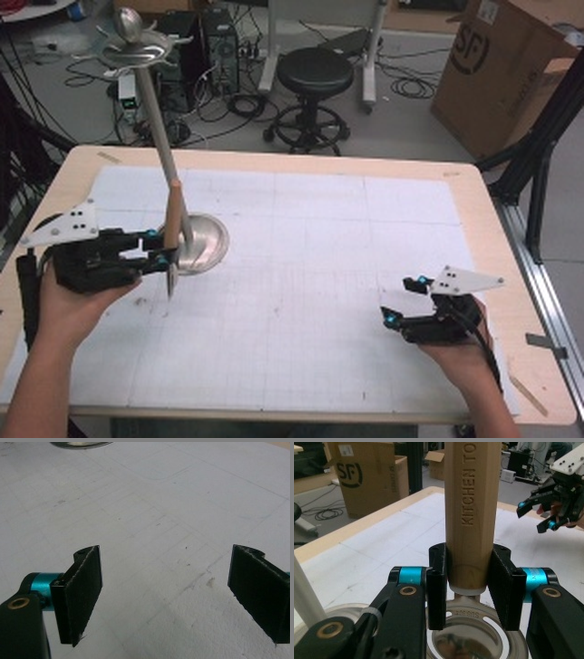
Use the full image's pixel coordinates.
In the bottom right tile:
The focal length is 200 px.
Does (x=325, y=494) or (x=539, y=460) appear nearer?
(x=325, y=494)

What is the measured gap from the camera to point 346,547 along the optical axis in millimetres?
426

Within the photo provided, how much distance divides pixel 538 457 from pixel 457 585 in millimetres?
3719

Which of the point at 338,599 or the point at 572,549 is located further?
the point at 572,549

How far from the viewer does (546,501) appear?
16.70 inches

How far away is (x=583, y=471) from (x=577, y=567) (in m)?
0.194

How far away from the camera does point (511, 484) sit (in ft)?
9.911

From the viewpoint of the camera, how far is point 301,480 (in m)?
2.426

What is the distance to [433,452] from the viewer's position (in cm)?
291.1

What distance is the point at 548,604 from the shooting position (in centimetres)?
6.0

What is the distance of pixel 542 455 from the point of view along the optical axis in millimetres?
3058

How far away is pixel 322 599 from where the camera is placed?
314 mm

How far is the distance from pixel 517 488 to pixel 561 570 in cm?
278.9

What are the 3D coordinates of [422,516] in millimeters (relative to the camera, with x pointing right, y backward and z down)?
(-46, -558, -96)

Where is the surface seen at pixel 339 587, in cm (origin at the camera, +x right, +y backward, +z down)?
(-16.5, -33.6, 6.1)

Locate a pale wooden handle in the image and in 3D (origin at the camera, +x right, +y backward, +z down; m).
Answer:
[469, 510], at (0.013, -0.083, -0.017)

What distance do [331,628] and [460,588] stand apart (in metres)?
0.061

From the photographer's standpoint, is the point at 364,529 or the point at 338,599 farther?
the point at 364,529
